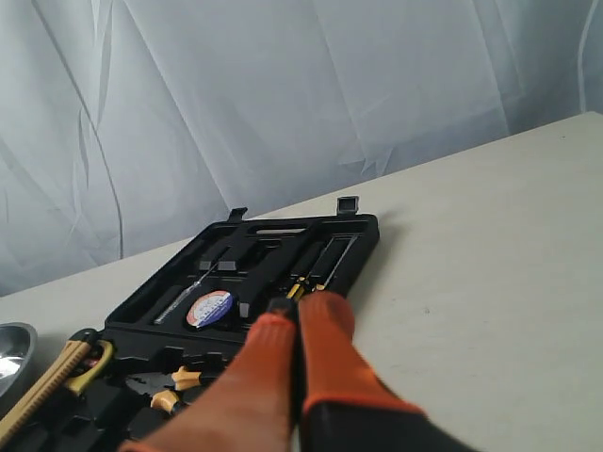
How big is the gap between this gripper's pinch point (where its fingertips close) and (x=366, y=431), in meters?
0.058

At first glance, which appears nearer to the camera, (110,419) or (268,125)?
(110,419)

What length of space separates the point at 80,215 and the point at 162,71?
30.0 cm

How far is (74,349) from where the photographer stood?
0.470 m

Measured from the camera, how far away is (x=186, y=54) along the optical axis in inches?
27.14

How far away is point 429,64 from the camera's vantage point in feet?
2.237

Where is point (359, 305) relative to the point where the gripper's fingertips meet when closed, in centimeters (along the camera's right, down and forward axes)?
(5.9, 6.8, 33.6)

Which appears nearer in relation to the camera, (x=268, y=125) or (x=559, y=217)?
(x=559, y=217)

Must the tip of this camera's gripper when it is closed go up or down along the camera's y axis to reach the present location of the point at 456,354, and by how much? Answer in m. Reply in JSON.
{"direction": "down", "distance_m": 0.086}

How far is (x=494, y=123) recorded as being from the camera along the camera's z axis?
28.09 inches

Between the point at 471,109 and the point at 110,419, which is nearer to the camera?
the point at 110,419

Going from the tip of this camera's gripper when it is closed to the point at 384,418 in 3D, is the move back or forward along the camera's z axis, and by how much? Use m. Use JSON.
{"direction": "back", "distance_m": 0.053}

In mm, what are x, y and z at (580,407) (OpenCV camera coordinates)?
(178, 129, 298)

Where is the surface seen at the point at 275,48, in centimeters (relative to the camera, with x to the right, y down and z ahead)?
(-3.6, -22.8, 68.0)

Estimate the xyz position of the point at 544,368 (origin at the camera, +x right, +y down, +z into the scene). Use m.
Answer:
(0.172, 0.116, 0.330)

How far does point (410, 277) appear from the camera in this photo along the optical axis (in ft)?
1.536

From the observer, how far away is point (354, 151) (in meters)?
0.742

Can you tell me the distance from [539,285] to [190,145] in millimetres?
540

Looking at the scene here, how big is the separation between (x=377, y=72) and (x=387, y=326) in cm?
40.9

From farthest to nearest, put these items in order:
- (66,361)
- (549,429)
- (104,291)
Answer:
(104,291)
(66,361)
(549,429)

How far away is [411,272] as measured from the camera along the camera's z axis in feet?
1.559

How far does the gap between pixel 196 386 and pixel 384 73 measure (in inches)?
19.72

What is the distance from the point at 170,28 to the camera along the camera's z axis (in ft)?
2.216

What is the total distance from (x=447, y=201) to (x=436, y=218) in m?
0.038

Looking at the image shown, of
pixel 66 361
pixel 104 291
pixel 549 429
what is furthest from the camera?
pixel 104 291

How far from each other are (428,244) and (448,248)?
2.4cm

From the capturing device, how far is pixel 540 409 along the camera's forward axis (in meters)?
0.306
